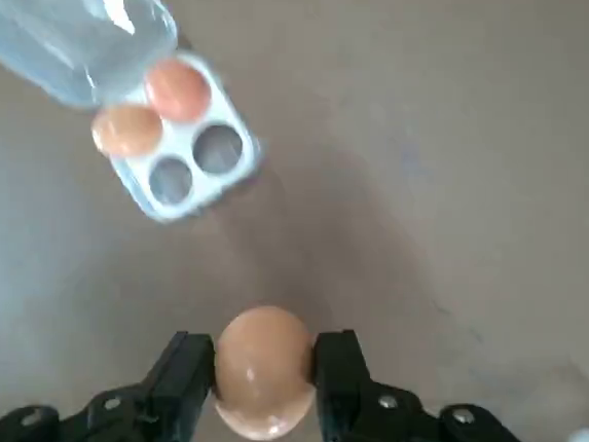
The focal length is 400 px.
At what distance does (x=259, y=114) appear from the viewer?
1.041 feet

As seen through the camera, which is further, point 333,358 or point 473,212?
point 473,212

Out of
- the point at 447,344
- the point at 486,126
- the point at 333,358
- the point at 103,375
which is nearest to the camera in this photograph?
the point at 333,358

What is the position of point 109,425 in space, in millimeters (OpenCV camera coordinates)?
(-43, 47, 91)

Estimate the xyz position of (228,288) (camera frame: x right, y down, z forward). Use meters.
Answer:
(-0.057, 0.058, 0.343)

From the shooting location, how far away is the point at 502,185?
295 millimetres

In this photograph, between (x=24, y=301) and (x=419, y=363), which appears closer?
(x=419, y=363)

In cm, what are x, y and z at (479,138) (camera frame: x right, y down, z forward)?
(13.6, -6.1, 29.3)

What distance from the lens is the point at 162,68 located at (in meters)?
0.269

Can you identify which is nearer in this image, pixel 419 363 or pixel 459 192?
pixel 459 192

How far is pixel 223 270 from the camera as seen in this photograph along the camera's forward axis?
0.341 m

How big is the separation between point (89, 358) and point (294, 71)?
0.323 m

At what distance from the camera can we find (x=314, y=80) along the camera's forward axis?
307 millimetres

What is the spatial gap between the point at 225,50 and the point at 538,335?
1.083ft

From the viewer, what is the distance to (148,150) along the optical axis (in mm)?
295

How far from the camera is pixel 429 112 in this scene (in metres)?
0.296

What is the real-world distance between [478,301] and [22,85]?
1.404 ft

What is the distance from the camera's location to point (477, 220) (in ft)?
0.989

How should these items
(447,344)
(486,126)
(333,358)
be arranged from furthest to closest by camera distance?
(447,344), (486,126), (333,358)

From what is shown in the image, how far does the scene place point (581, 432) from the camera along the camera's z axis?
0.310 m

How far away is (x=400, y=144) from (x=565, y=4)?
0.142m

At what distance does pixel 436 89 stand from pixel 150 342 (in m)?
0.323

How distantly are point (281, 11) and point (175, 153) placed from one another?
13.6 centimetres
